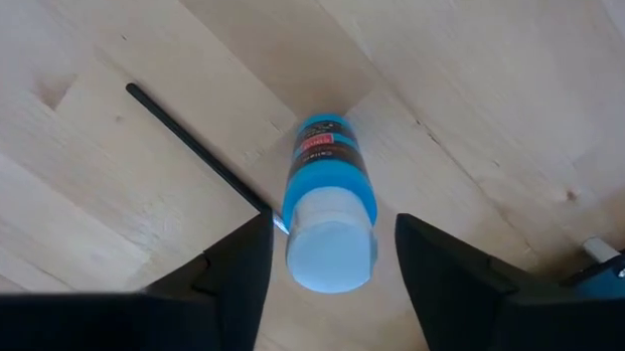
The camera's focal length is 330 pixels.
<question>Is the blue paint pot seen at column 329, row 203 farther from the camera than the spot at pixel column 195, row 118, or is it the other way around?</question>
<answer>The spot at pixel column 195, row 118, it's more distant.</answer>
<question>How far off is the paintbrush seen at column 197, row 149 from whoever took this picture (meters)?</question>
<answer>That's 0.183 m.</answer>
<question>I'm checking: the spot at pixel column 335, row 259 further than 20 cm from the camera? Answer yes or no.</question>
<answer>no</answer>
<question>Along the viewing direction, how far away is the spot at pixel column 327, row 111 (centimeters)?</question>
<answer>About 17.6 cm.</answer>
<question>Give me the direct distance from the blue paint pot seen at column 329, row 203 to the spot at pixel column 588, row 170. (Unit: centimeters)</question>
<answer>Approximately 17.8 cm.</answer>
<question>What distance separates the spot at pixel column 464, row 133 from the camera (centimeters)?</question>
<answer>Around 18.0 cm.</answer>
